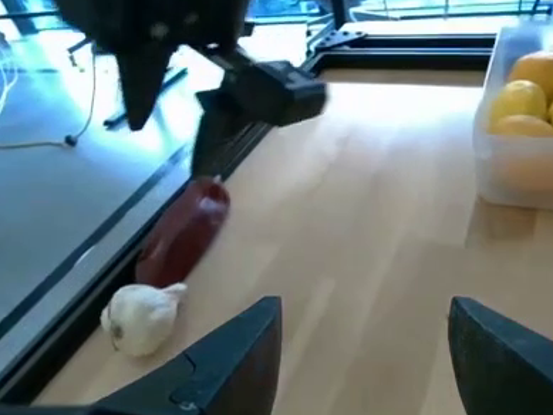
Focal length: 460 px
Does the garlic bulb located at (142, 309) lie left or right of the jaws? left
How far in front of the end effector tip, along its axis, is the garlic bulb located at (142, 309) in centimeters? 16.8
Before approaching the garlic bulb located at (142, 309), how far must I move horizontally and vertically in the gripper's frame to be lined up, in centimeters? 13.1 to the left, 9.1 down
